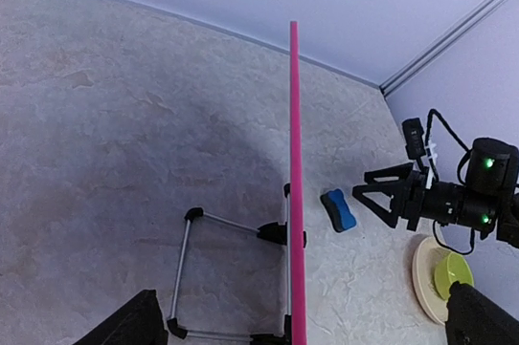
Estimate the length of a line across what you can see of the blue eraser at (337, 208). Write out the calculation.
Real size ≈ 6.9 cm
Opposite edges: (329, 191), (347, 229)
Size in pixels = √((347 - 329)² + (229 - 191)²) = 42 px
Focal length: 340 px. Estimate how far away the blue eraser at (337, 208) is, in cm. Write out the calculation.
Depth = focal length × real size / size in pixels = 340 × 6.9 / 42 = 55.9 cm
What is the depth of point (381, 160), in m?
0.755
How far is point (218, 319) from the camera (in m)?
0.338
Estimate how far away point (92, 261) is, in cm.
28.4
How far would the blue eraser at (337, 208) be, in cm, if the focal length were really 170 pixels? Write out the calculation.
Depth = focal length × real size / size in pixels = 170 × 6.9 / 42 = 27.9 cm
